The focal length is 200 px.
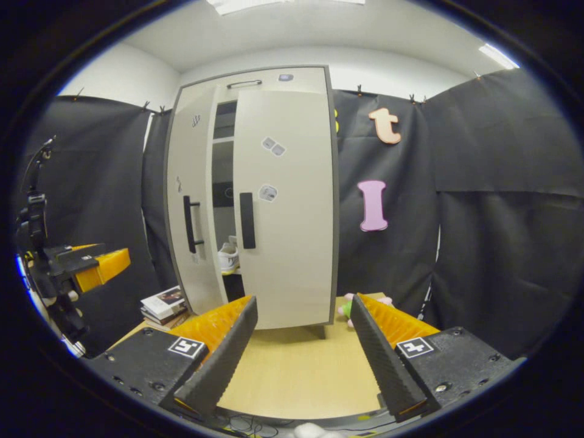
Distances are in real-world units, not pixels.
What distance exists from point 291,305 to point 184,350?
1.735ft

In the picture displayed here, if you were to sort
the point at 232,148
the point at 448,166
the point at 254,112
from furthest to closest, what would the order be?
1. the point at 448,166
2. the point at 232,148
3. the point at 254,112

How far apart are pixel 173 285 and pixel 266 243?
998 millimetres

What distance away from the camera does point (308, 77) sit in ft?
1.53

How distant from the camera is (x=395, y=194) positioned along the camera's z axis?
999 millimetres

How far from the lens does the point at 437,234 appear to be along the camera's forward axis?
993mm

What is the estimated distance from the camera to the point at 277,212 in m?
0.48

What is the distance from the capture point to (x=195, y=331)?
8.3 centimetres

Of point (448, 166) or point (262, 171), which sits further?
point (448, 166)

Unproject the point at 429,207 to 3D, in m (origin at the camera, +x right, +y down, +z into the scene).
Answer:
(0.842, -0.089, 0.979)

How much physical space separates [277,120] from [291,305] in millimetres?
590

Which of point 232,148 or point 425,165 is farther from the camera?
point 425,165

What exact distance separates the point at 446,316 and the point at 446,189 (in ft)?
3.05

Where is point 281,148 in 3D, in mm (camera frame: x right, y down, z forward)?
(-28, -197, 451)

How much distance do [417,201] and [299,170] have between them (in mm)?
892

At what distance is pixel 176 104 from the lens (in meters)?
0.48

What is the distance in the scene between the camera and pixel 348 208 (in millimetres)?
1037

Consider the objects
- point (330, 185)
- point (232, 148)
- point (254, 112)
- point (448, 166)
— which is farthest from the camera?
point (448, 166)

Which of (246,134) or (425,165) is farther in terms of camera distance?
(425,165)

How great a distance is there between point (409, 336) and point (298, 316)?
0.55m

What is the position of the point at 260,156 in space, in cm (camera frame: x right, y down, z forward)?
(-7.7, -16.9, 43.9)

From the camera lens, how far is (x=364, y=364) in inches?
16.35

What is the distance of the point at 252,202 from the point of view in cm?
45.0
